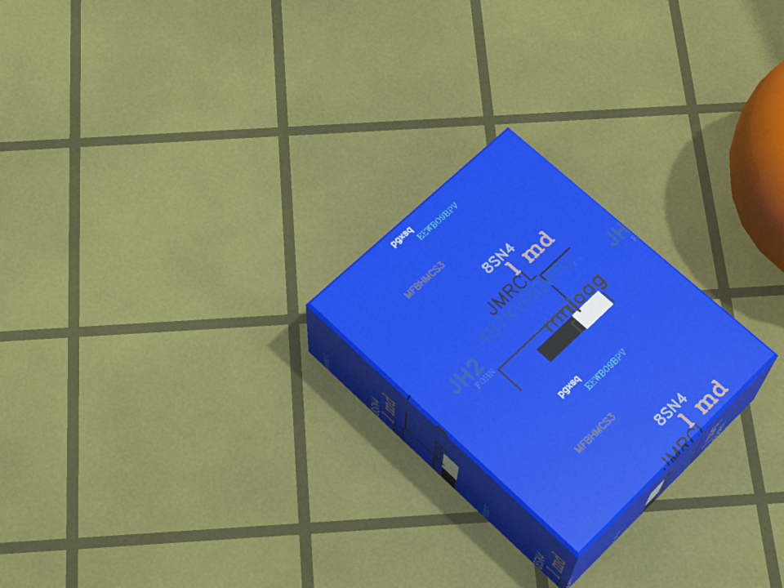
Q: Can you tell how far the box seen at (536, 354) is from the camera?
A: ~15.4 inches
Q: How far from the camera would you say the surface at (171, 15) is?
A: ~18.3 inches
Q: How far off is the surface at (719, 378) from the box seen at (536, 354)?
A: ~1.7 inches
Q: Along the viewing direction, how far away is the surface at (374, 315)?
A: ~15.6 inches
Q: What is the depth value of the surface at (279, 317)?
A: ~16.8 inches
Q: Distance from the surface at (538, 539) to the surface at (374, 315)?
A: ~2.5 inches
